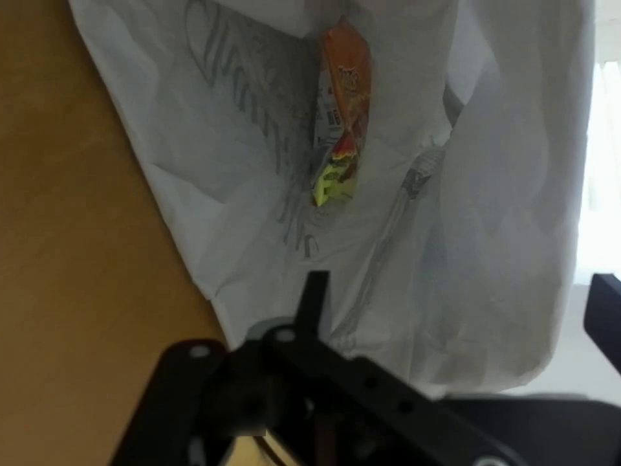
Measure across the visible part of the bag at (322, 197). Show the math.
Physical size ≈ 23.4 cm
Edges: (155, 197), (580, 197)
Apparent size = 580 − 155 = 425 px
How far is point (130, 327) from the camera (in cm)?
24.1
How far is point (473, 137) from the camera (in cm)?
37.6
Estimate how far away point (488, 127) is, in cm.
36.3
